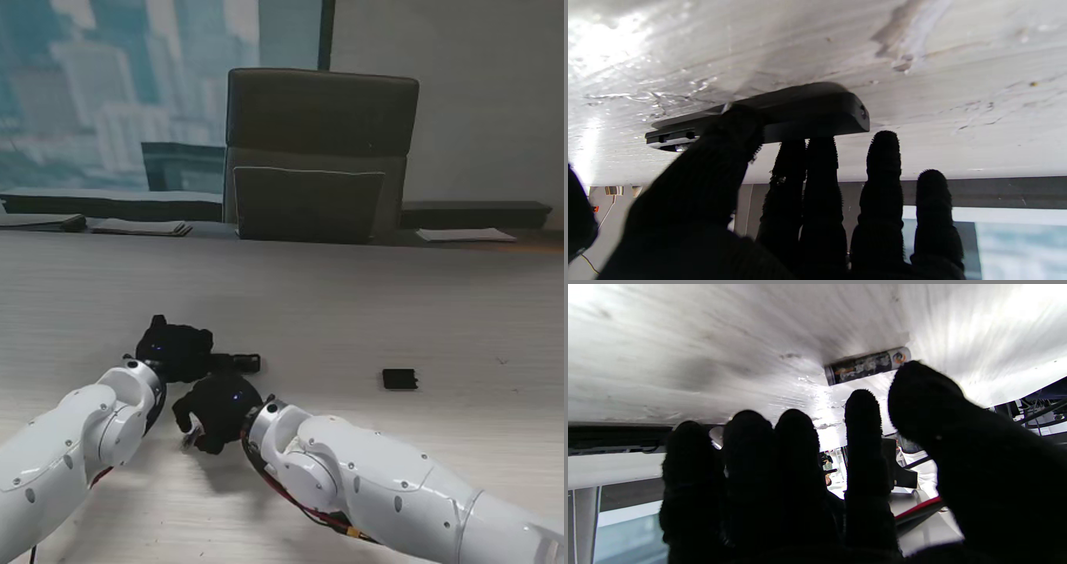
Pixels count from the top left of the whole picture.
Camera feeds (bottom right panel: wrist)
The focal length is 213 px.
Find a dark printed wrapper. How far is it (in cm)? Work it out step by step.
Pixel: (868, 365)
Edge pixels: (825, 375), (910, 354)
Span in the image = √((910 - 825)² + (375 - 354)²) = 88 px
Real span ≈ 4.3 cm
Distance from the camera = focal length · real span / span in the image = 213 · 4.3 / 88 = 10.4 cm
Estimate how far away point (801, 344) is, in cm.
8.4
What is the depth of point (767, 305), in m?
0.061
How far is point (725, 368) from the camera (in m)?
0.089
